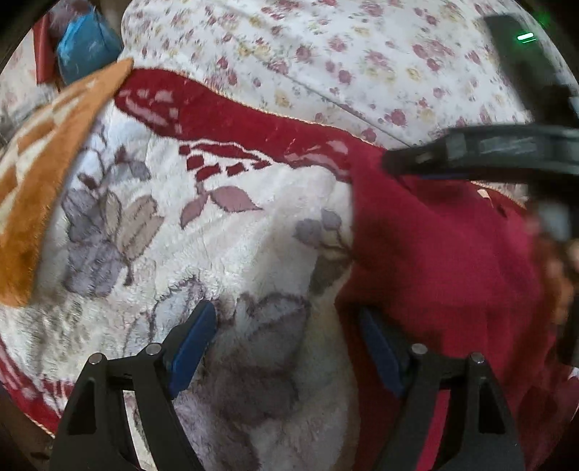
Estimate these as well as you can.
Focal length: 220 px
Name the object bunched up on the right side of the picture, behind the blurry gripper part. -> A dark red cloth
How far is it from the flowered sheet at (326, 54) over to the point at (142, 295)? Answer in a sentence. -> The distance separating the flowered sheet at (326, 54) and the point at (142, 295) is roughly 36.0 centimetres.
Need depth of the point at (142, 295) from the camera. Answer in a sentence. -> The point at (142, 295) is at a depth of 13.5 centimetres.
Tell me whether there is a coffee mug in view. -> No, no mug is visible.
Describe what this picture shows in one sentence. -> Black gripper fingers are over a bed or similar surface covered in floral and leaf-patterned fabric, with a rumpled dark red cloth on the right.
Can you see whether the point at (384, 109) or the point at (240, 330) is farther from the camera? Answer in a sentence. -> As for the point at (384, 109) and the point at (240, 330), the farther away is the point at (384, 109).
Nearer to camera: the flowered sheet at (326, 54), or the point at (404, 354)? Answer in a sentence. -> In the comparison between the flowered sheet at (326, 54) and the point at (404, 354), the closer to the camera is the point at (404, 354).
